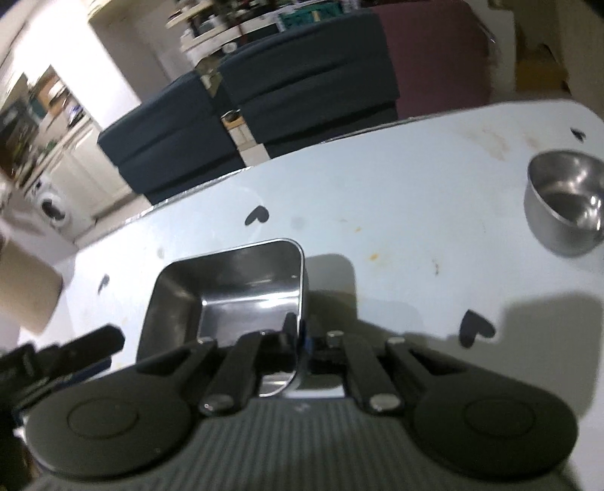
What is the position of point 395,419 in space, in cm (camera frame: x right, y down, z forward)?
(1.9, 3.4, 5.0)

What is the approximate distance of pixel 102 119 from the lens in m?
1.452

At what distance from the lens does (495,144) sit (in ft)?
0.806

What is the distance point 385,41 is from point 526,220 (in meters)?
0.544

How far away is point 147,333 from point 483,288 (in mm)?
243

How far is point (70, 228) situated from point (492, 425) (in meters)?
3.455

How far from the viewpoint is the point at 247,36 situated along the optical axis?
4.178ft

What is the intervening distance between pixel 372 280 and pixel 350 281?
0.018m

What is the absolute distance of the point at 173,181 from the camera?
0.749 metres

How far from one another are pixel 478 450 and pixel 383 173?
0.273 m

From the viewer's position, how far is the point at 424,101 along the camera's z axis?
1344 millimetres

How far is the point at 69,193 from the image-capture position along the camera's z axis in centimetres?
191.8

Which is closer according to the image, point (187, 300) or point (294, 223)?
point (187, 300)

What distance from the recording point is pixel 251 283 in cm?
19.7

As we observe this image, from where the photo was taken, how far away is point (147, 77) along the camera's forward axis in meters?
1.463

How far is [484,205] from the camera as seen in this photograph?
0.695ft

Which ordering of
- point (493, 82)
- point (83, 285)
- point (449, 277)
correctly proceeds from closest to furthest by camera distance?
point (449, 277), point (83, 285), point (493, 82)

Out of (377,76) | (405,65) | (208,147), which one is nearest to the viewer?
(377,76)

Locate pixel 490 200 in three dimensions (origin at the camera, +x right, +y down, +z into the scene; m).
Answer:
(0.172, -0.054, 0.212)

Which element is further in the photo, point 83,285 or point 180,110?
point 180,110

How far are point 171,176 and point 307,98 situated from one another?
0.447 meters

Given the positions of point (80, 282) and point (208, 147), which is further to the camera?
point (208, 147)

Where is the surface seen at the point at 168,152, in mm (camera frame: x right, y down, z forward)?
(-378, -296, 667)
